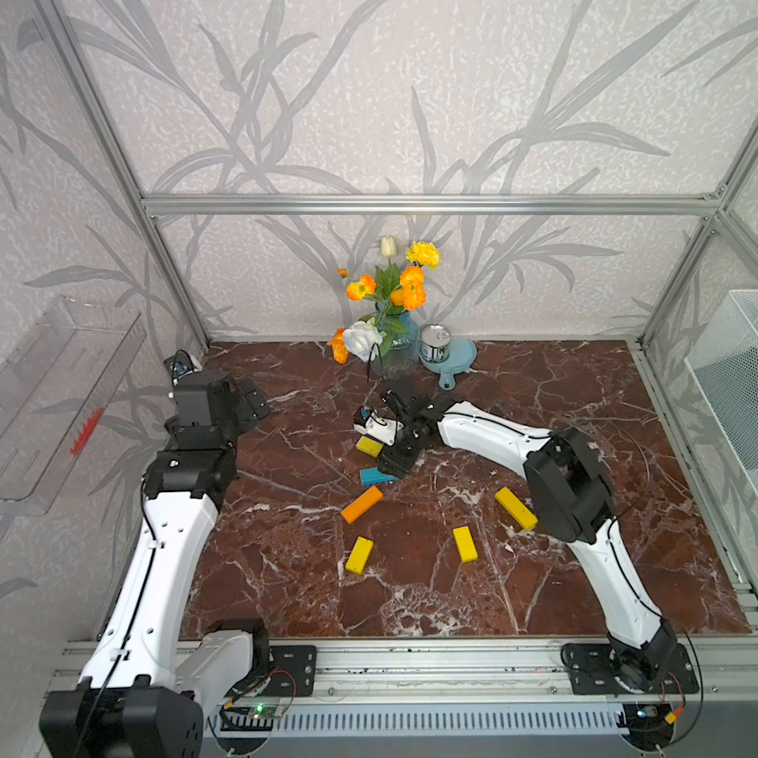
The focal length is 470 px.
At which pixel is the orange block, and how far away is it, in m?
(358, 507), 0.931 m
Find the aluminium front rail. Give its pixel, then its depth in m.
(755, 671), 0.768 m
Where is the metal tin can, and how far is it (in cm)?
(436, 337), 116.2 cm
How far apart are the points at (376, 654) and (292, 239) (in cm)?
84.7
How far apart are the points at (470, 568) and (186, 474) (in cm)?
55.9
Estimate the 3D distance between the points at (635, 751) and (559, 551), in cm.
29.9
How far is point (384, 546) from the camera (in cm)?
88.8
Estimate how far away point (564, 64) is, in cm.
79.4
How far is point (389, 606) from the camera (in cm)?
81.9
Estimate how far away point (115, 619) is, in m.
0.415
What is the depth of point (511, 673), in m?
0.765
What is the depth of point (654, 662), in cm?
64.1
